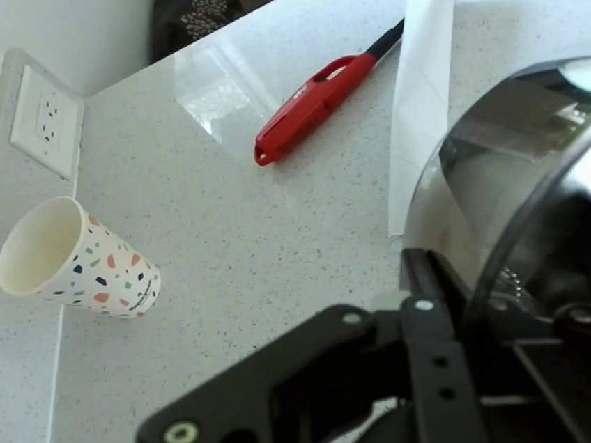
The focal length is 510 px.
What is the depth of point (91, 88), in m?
0.784
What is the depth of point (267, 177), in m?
0.510
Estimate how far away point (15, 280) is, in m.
0.431
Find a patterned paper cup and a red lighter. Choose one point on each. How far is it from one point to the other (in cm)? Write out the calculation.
Patterned paper cup: pixel (113, 268), depth ≈ 44.3 cm
Red lighter: pixel (315, 108), depth ≈ 49.0 cm
Offset across the image ≈ 22.9 cm
Depth offset = 49.0 − 44.3 = 4.7 cm
Total distance = √(offset across the image² + depth offset²) = √(22.9² + 4.7²) = 23.4 cm
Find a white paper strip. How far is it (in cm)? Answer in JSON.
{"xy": [424, 94], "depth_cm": 42.3}
